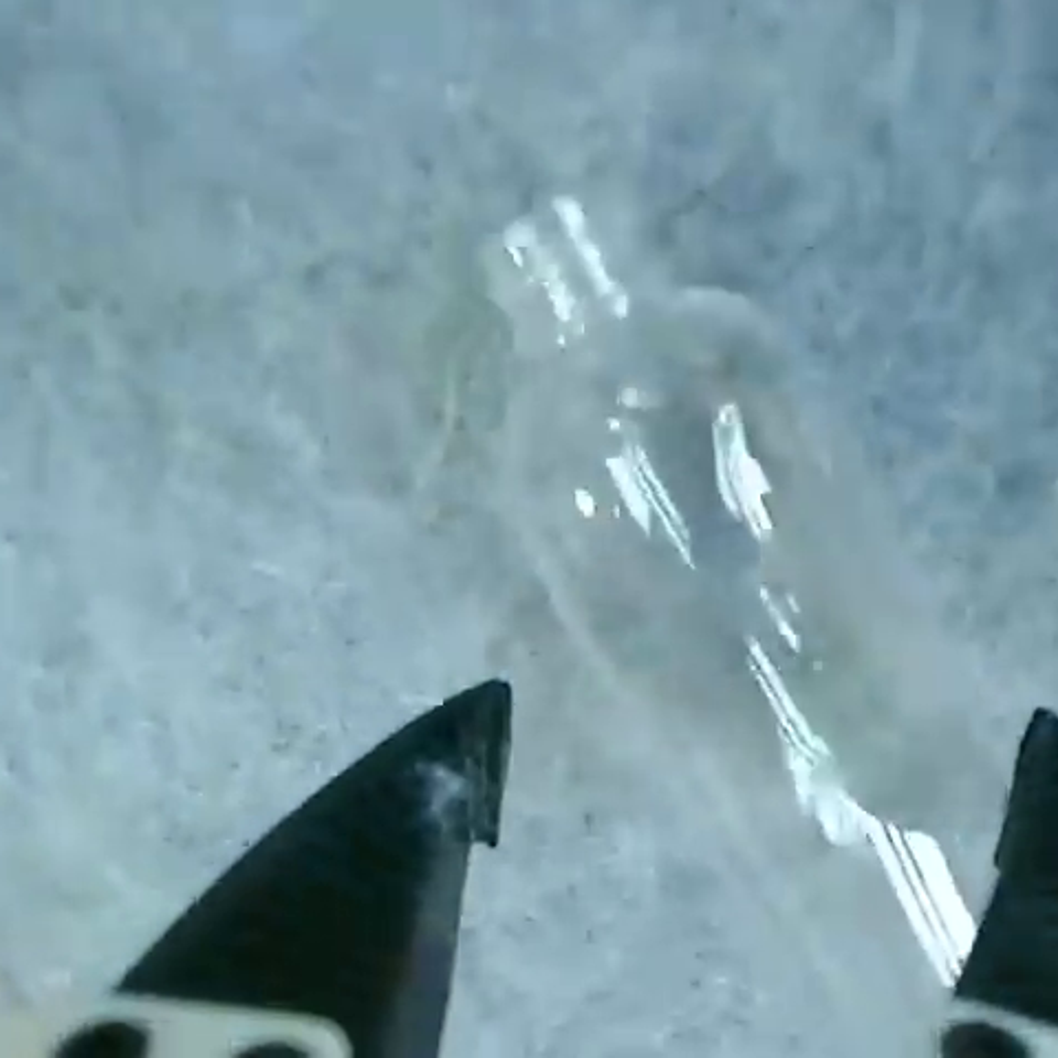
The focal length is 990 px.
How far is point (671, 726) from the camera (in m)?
0.159
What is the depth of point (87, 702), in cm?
16.6
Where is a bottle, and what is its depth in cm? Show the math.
Position in the image: (695, 519)
Edges: (551, 200), (830, 845)
Apparent span = sqrt((830 - 551)**2 + (845 - 200)**2) = 703 px
True span ~ 11.0 cm
Distance from the camera = focal length * true span / apparent span = 990 * 11.0 / 703 = 15.5 cm
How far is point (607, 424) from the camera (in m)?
0.142
